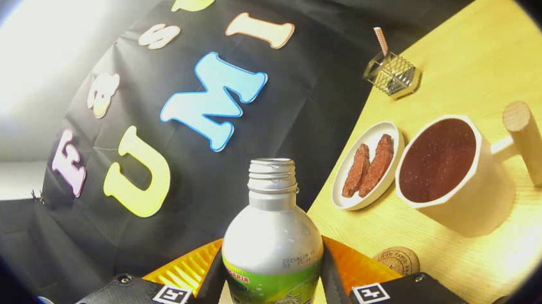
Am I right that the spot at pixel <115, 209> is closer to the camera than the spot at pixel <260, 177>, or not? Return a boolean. false
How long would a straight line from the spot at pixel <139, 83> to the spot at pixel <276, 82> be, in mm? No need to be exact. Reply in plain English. About 557 millimetres, straight-line.
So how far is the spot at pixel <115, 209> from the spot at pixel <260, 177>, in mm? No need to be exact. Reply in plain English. They're about 829 millimetres apart.
